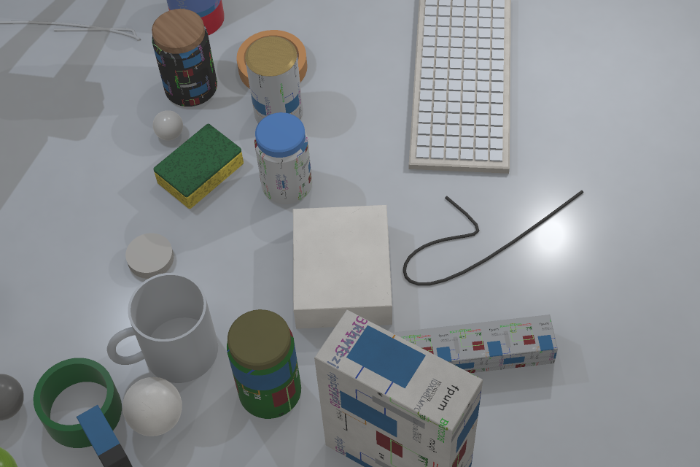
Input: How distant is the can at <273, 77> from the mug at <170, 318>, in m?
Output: 0.33
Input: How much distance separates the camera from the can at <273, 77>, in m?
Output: 1.52
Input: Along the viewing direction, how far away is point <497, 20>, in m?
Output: 1.69
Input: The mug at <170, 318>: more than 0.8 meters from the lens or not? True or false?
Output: True.
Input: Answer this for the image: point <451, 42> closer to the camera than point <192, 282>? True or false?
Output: False.
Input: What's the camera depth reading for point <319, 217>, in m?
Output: 1.49
